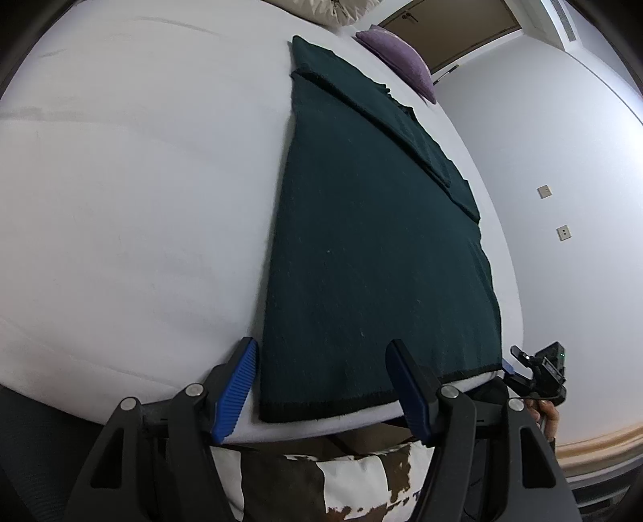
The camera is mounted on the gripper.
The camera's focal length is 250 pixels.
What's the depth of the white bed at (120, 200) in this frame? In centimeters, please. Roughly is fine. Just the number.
8
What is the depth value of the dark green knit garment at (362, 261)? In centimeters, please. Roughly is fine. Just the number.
17
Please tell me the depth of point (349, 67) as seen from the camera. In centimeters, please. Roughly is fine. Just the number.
31
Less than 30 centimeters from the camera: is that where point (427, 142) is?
nope
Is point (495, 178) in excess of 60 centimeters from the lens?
yep
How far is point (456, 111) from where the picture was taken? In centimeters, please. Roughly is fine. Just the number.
174
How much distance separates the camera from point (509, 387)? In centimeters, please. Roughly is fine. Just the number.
37
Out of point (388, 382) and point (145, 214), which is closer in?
point (145, 214)
